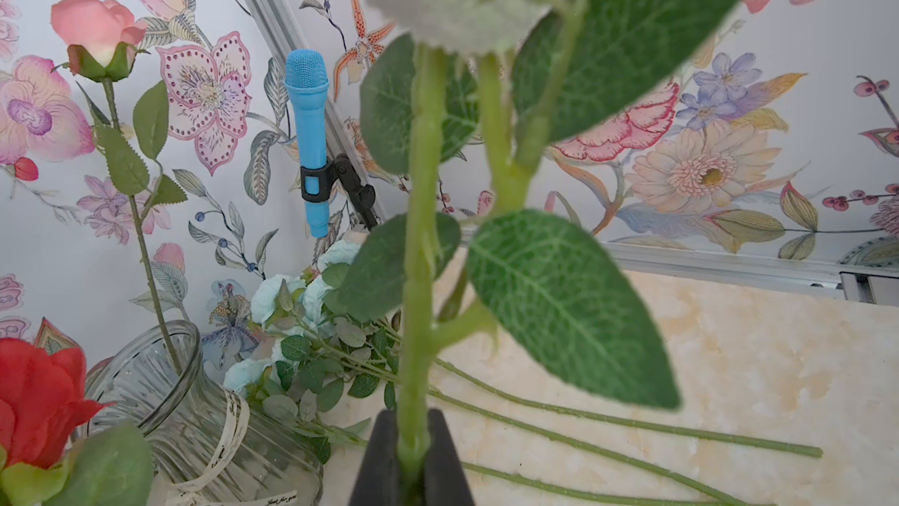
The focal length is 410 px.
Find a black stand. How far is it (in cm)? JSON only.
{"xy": [338, 169], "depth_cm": 51.7}
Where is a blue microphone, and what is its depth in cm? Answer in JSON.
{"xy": [305, 77], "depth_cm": 44.6}
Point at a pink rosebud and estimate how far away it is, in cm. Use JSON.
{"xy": [92, 23], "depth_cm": 32.0}
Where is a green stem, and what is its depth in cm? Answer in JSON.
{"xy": [108, 87], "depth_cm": 34.0}
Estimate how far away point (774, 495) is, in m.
0.297
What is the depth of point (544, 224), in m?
0.073
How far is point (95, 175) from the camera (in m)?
0.448
